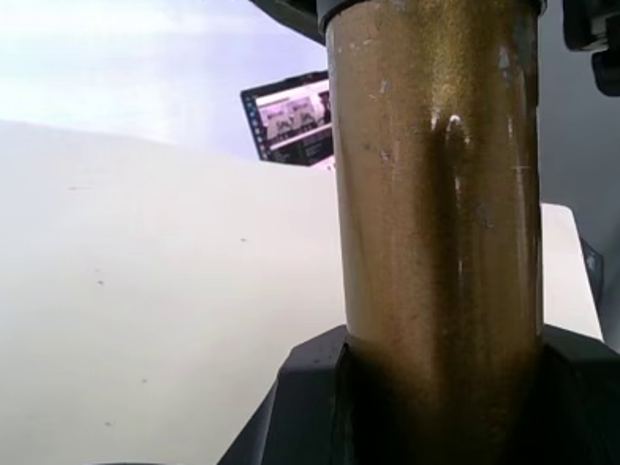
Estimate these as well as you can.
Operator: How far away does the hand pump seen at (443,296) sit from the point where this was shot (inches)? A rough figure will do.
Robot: 3 in.
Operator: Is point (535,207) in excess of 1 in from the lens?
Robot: Yes.
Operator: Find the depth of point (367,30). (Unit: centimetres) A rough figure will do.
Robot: 7 cm.
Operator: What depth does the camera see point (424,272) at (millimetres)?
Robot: 73 mm.
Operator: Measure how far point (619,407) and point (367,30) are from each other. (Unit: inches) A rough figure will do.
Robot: 2 in.
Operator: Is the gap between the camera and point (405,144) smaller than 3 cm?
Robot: No.
